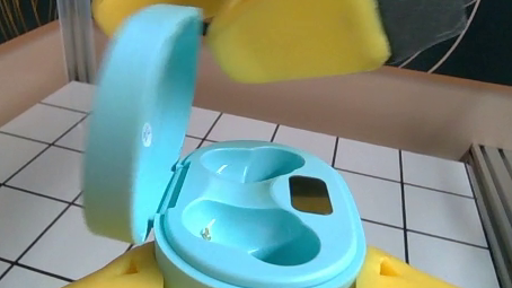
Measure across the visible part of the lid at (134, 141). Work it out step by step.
True span ≈ 4.1 cm
Edge pixels: (112, 238), (165, 5)
Span in the image = √((165 - 112)² + (238 - 5)²) = 239 px
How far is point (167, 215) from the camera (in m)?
0.083
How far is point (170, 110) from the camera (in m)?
0.105
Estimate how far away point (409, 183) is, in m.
0.640
